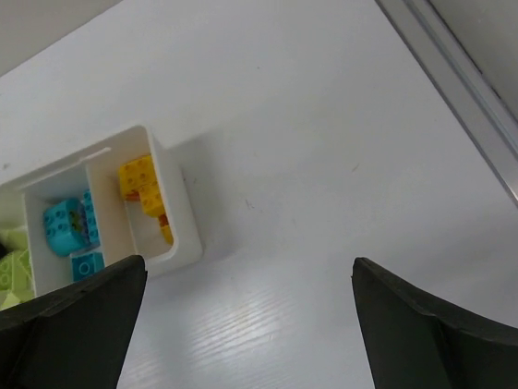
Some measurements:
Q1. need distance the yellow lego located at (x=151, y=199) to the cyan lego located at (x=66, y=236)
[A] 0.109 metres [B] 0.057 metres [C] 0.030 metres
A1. A

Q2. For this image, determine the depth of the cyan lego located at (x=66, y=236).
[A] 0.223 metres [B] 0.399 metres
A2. B

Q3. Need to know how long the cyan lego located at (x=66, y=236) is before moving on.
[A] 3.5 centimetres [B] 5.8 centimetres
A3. B

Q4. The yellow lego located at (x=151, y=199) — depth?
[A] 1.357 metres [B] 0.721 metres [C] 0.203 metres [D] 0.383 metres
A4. D

